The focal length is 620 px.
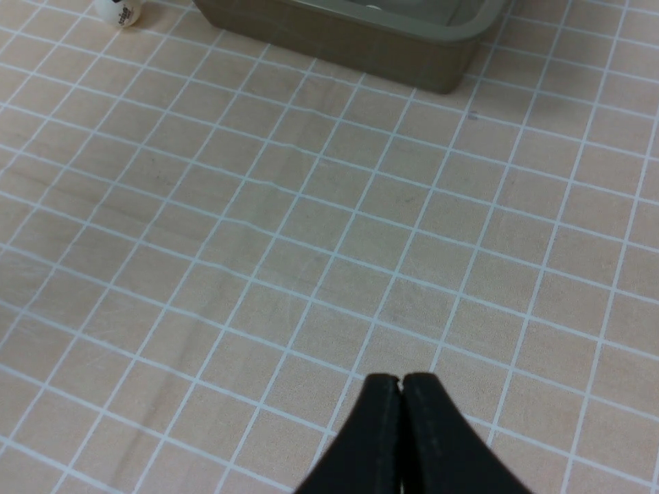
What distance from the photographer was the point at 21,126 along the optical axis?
569 millimetres

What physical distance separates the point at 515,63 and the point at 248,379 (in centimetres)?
34.3

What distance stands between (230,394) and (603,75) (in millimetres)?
390

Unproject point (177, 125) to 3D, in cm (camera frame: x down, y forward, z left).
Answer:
(-10.3, 54.3, 12.8)

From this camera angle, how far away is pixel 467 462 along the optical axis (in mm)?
81

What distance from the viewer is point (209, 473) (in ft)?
1.282

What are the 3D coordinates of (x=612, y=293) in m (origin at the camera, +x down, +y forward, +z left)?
(0.032, 0.411, -0.193)

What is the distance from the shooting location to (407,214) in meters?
0.466

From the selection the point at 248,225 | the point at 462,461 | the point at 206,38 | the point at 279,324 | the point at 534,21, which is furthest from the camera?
the point at 206,38

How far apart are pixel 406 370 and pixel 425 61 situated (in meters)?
0.235

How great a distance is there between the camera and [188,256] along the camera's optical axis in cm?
47.4

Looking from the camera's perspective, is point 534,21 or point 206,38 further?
point 206,38

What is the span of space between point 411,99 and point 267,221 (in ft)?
0.533

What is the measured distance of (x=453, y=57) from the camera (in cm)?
46.1

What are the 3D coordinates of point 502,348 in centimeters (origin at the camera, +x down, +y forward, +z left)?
(6.7, 40.3, -11.4)

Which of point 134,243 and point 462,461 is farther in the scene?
point 134,243

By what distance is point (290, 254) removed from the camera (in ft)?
1.520

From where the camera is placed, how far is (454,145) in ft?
1.618

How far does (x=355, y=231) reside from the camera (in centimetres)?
46.5

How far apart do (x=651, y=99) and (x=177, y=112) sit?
1.295 ft

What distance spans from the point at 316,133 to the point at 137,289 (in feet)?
0.613

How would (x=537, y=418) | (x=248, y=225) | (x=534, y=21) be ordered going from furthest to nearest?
(x=534, y=21) > (x=248, y=225) > (x=537, y=418)

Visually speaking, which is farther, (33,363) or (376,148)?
(376,148)
